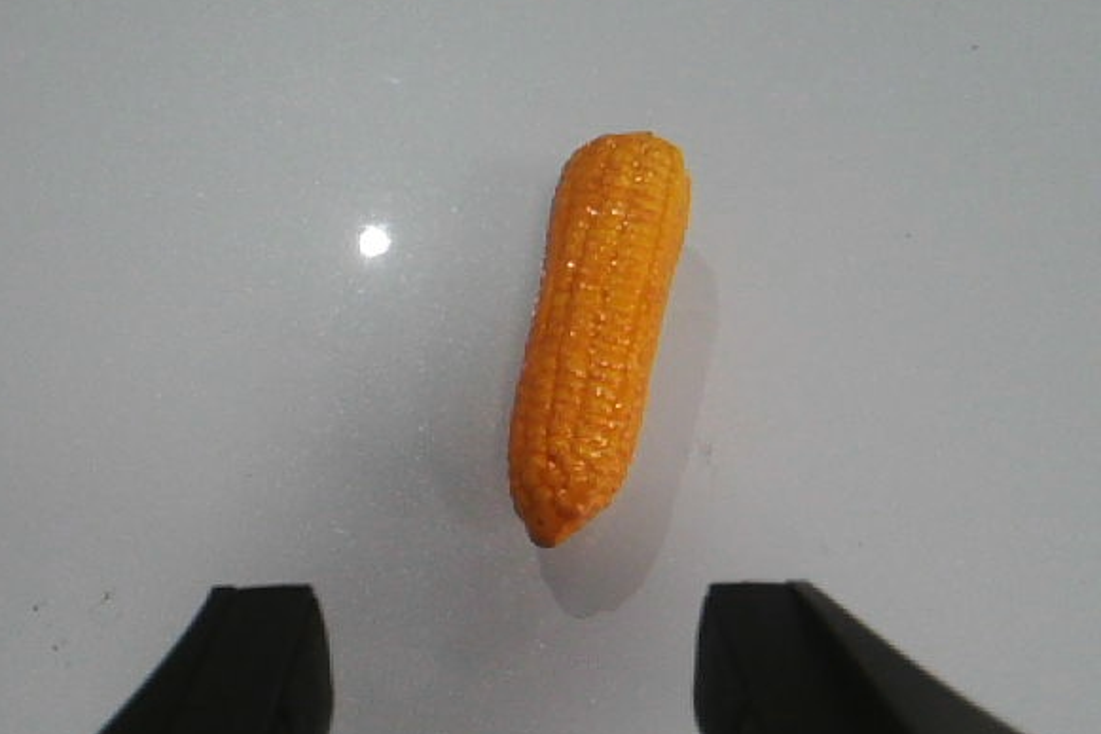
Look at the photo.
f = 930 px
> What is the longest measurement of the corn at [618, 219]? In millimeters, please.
131 mm
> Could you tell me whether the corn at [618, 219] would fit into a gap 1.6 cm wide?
no
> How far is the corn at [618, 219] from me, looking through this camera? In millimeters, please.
285 mm
